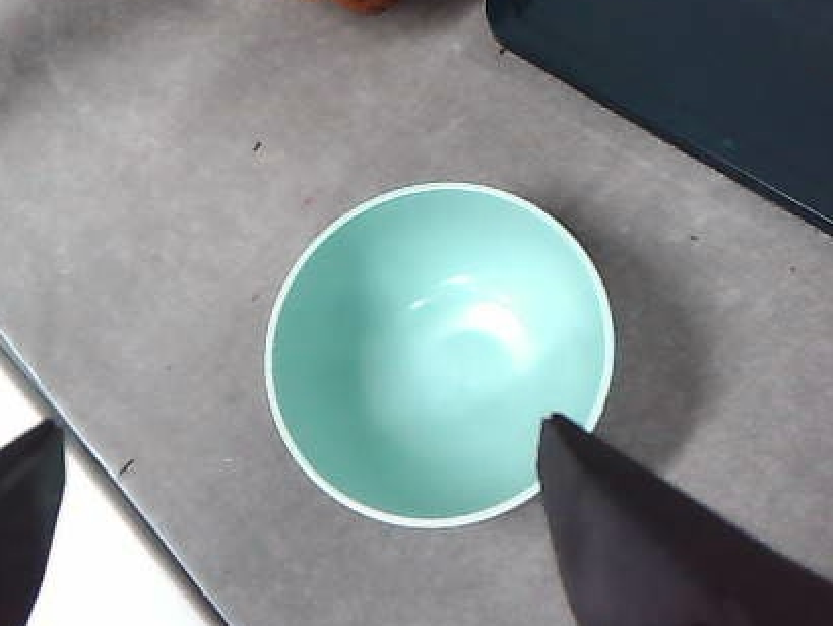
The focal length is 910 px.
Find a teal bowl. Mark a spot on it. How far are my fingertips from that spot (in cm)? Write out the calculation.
Where the fingertips would meet: at (308, 447), depth ≈ 12.3 cm
Teal bowl: at (437, 350), depth ≈ 36.0 cm
Ahead = object depth - fingertip depth = 36.0 - 12.3 = 23.7 cm
Right of the fingertips ≈ 5.3 cm
Down from the fingertips ≈ 1.9 cm
Distance = sqrt(ahead^2 + right^2 + down^2) = sqrt(23.7^2 + 5.3^2 + 1.9^2) = 24.4 cm
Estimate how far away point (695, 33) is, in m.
0.374
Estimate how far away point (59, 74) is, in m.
0.515
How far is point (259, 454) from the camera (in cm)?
38.0
